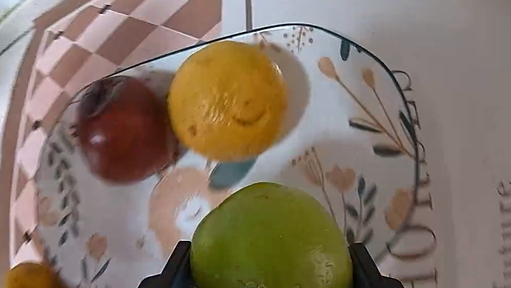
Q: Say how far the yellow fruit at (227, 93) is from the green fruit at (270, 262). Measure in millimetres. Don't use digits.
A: seventy-seven millimetres
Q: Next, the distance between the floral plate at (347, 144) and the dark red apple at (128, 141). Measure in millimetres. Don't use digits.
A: one hundred eighteen millimetres
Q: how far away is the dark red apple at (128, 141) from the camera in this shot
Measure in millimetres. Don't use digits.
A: one hundred fifty-six millimetres
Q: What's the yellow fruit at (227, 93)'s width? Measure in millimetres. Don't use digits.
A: fifty-six millimetres
